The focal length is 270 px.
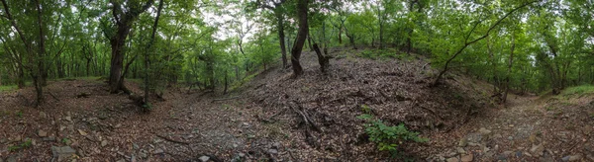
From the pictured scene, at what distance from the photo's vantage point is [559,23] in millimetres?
15312

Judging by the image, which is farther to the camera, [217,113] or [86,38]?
[86,38]

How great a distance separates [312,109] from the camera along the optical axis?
929 cm

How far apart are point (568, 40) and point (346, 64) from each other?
1051 cm

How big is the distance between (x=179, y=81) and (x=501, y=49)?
24.1 meters

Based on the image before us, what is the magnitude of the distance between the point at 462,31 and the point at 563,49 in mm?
6064

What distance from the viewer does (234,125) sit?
28.7 feet

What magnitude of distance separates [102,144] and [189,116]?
3.66m

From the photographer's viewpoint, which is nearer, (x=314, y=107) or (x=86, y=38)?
(x=314, y=107)

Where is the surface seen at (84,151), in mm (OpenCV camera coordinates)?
(-4578, 1526, 5867)

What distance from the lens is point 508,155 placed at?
5.93 m

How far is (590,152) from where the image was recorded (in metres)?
5.19

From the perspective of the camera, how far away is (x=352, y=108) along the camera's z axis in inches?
352

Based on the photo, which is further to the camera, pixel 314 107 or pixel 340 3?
pixel 340 3

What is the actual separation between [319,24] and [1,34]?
47.5 ft

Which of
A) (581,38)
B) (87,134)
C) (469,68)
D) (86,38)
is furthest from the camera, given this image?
(86,38)

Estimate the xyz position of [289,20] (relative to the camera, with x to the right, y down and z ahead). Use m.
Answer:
(-0.46, -3.81, 17.02)

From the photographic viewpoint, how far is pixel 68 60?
91.8 ft

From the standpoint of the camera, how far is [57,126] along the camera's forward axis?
21.1 ft

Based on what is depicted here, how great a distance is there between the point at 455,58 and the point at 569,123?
440 cm

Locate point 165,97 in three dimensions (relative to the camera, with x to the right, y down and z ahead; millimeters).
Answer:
(-7290, 908, 15125)

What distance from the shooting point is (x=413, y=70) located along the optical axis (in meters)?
13.4

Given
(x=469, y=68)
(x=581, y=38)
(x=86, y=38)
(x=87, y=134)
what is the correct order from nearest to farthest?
(x=87, y=134) → (x=581, y=38) → (x=469, y=68) → (x=86, y=38)
